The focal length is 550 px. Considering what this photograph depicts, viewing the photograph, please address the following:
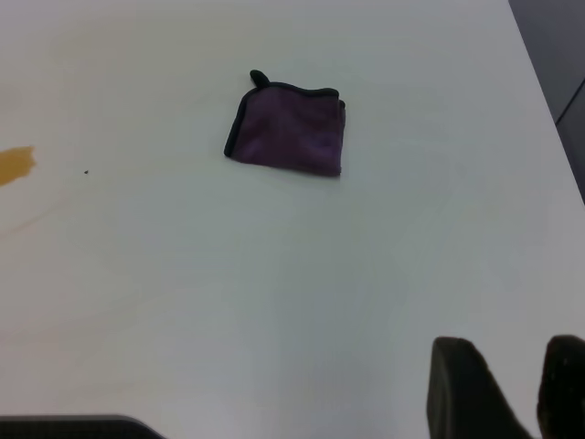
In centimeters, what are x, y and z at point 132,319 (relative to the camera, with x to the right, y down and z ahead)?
(-13.8, 8.5, 49.6)

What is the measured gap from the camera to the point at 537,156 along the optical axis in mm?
617

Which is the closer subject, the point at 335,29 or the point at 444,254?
the point at 444,254

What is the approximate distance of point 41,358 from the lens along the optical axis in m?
0.476

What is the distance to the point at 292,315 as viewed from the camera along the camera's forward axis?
1.660 feet

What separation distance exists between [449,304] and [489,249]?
0.077 m

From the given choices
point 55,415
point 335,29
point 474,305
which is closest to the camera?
point 55,415

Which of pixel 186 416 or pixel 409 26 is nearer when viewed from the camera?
pixel 186 416

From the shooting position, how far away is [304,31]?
27.63 inches

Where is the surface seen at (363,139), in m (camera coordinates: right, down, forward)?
(0.084, -0.094, 0.616)

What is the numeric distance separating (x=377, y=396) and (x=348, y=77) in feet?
1.228

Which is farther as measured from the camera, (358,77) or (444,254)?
(358,77)

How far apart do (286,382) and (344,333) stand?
0.224ft

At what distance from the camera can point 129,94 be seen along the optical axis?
63.1cm

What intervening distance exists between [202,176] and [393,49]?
29.9 centimetres

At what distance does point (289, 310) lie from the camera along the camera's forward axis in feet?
1.666

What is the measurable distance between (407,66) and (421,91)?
42mm

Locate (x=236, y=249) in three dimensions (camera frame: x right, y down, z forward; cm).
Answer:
(-5.0, 2.4, 53.8)

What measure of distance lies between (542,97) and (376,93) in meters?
0.198

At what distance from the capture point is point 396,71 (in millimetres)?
674

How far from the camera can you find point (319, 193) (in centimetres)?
57.6

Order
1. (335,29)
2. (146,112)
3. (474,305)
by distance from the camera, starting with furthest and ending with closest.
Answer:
(335,29), (146,112), (474,305)

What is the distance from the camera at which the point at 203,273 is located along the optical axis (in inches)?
20.57
